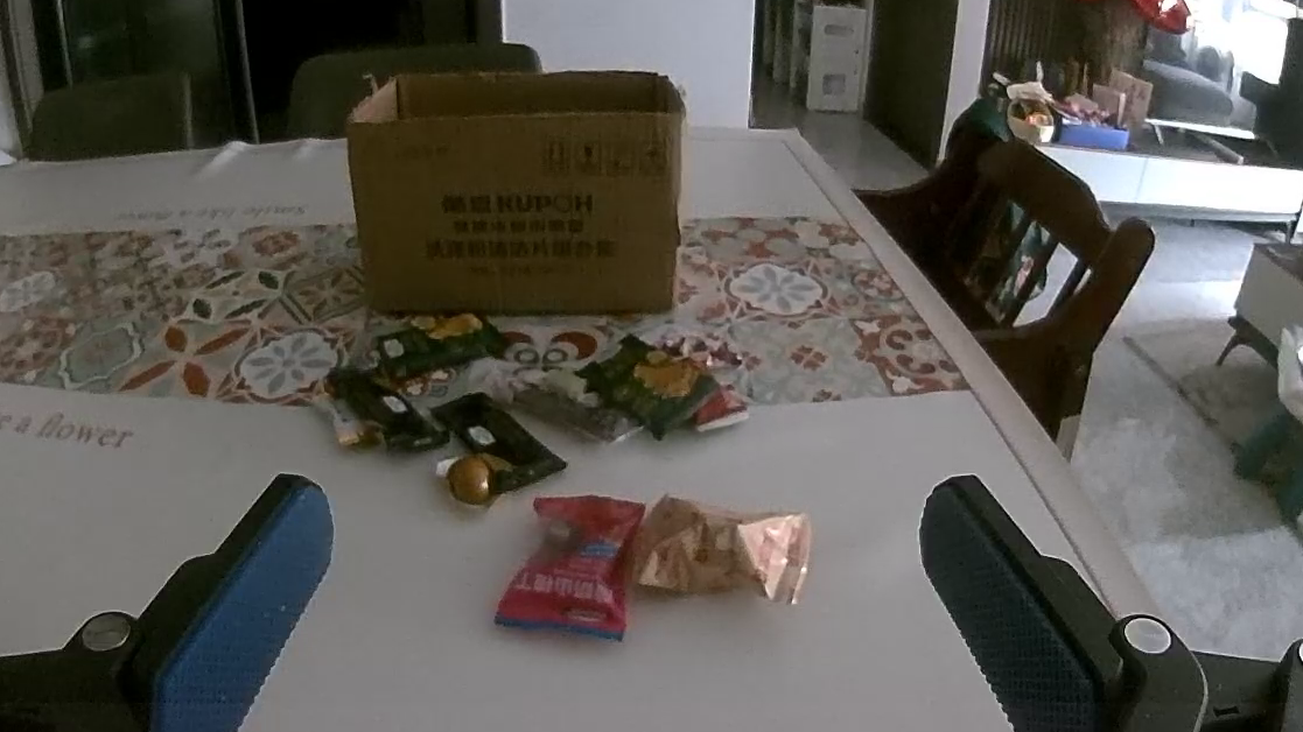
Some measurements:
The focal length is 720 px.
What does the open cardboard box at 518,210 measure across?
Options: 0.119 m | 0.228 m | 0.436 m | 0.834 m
0.228 m

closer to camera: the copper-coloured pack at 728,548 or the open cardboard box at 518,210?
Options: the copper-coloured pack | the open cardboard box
the copper-coloured pack

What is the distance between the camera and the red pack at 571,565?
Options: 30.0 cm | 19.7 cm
30.0 cm

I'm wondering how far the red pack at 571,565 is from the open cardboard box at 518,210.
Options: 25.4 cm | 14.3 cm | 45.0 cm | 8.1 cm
25.4 cm

